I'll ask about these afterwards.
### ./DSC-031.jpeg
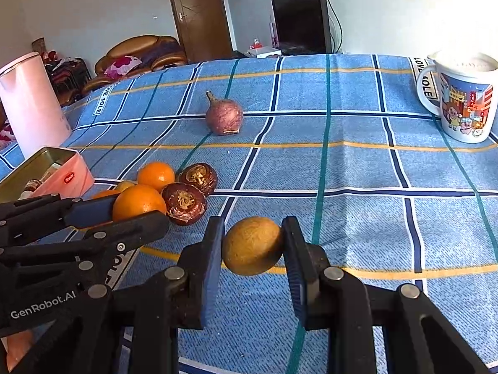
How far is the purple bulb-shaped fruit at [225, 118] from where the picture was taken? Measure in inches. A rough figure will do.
12 in
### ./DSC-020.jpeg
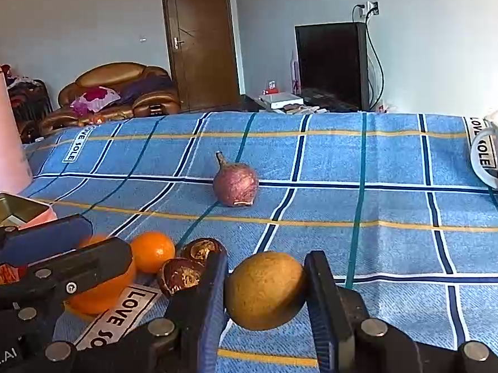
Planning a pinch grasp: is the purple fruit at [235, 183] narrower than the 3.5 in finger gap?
Yep
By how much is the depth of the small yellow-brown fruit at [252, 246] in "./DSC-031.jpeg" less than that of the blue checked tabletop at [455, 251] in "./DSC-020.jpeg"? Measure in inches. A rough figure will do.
6 in
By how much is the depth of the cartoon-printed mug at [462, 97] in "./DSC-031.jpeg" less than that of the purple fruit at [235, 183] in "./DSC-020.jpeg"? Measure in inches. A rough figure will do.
6 in
